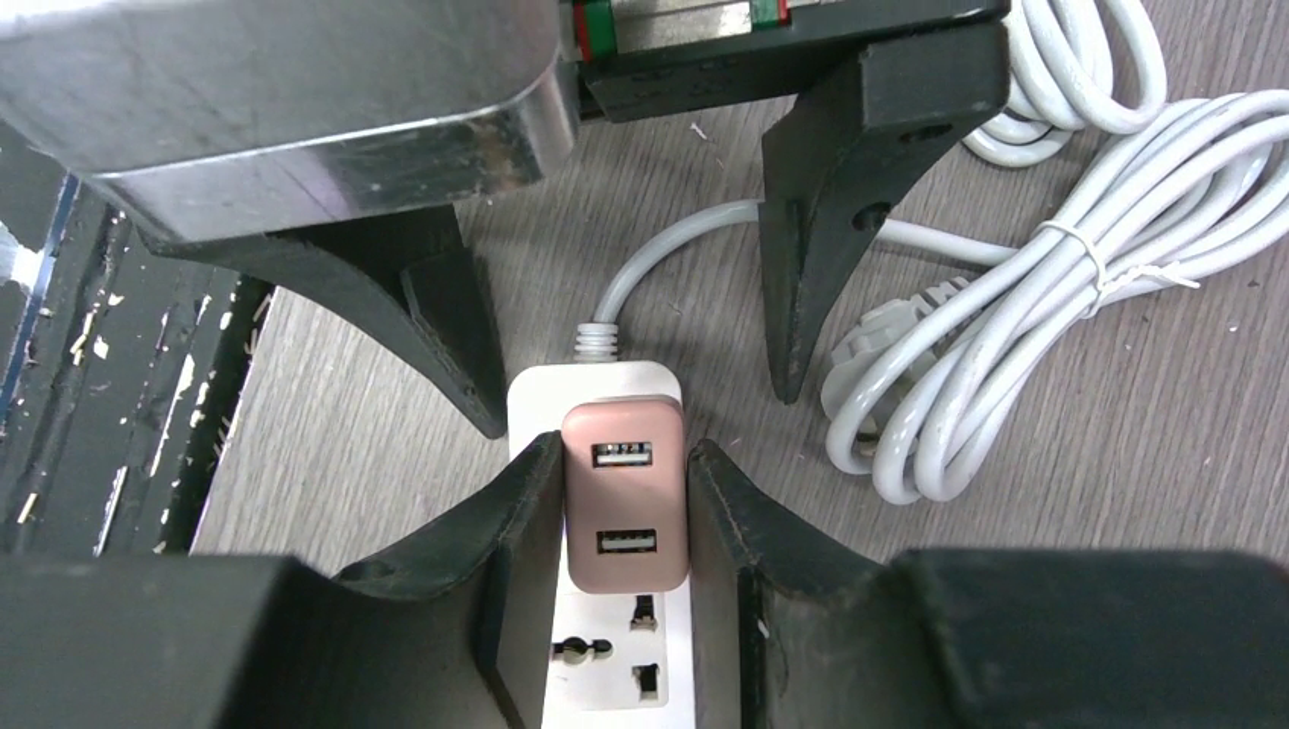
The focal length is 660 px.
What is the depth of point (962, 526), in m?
0.21
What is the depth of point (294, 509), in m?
0.21
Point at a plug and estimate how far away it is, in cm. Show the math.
Location: (623, 433)
Endpoints: (621, 398), (628, 591)
Apparent size = √((628 − 621)² + (591 − 398)²) = 193 px
Physical size ≈ 4.0 cm
Depth = focal length × physical size / apparent size = 660 × 4.0 / 193 = 13.7 cm
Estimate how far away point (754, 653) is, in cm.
6.2
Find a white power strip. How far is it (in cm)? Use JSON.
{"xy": [593, 690], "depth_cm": 17.6}
